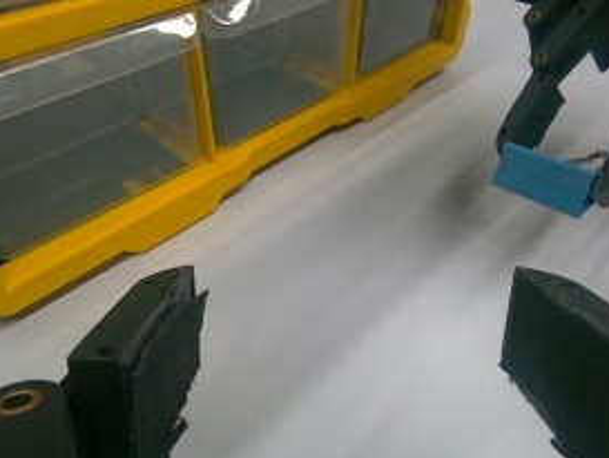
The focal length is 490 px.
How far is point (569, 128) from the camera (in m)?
0.35
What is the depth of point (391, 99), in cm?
36.2
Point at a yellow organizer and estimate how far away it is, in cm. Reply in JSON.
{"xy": [54, 126], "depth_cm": 20.0}
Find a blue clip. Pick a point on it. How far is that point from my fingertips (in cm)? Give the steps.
Where the fingertips would meet: at (351, 300), depth ≈ 11.4 cm
Blue clip: at (540, 177), depth ≈ 20.9 cm
Forward = object depth - fingertip depth = 20.9 - 11.4 = 9.5 cm
Right of the fingertips ≈ 9.0 cm
Down from the fingertips ≈ -4.7 cm
Distance = √(forward² + right² + down²) = √(9.5² + 9.0² + (-4.7)²) = 13.9 cm
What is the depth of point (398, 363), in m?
0.22
